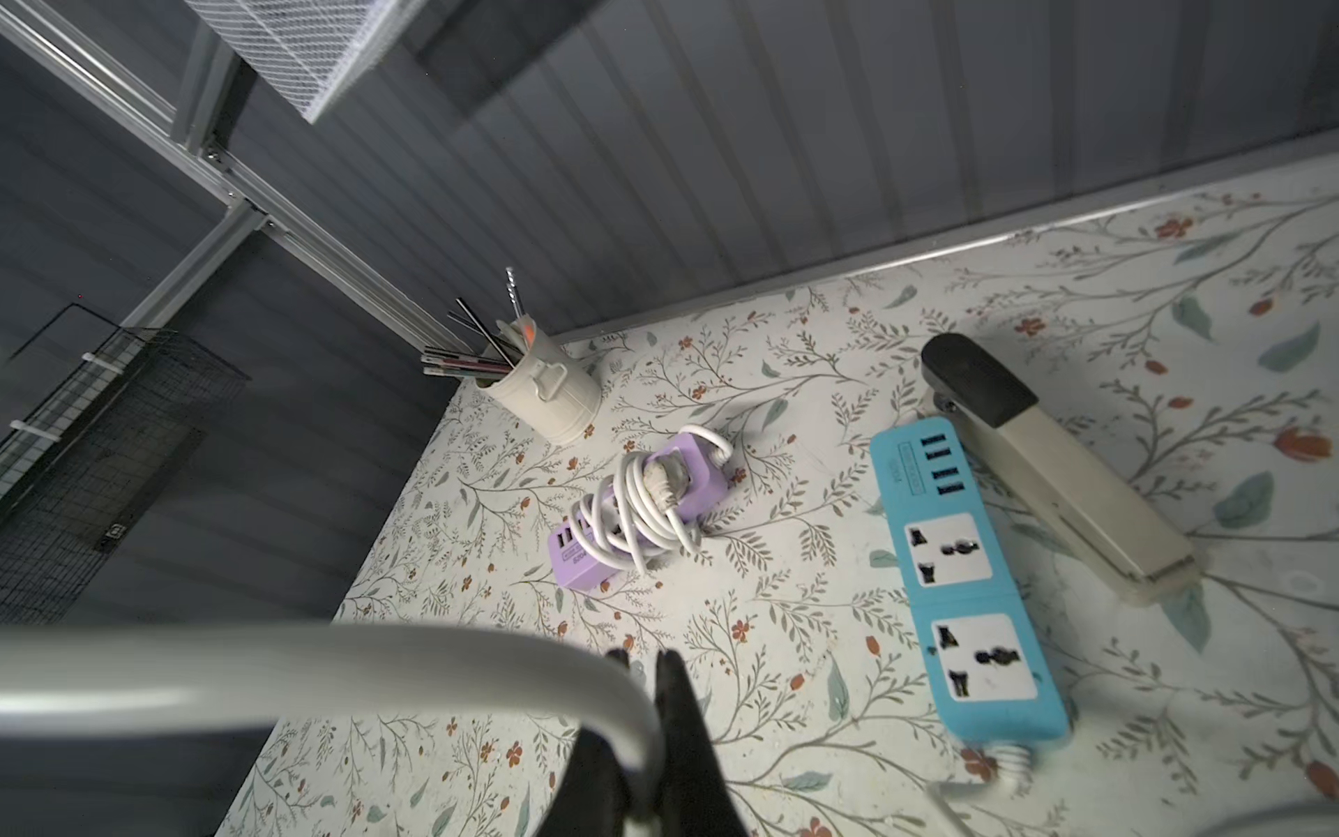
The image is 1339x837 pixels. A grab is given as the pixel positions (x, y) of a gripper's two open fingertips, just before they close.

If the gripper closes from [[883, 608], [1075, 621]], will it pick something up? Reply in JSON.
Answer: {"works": true}

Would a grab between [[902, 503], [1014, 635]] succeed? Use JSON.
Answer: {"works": false, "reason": "too_narrow"}

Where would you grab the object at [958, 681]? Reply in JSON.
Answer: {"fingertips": [[890, 590], [1034, 569]]}

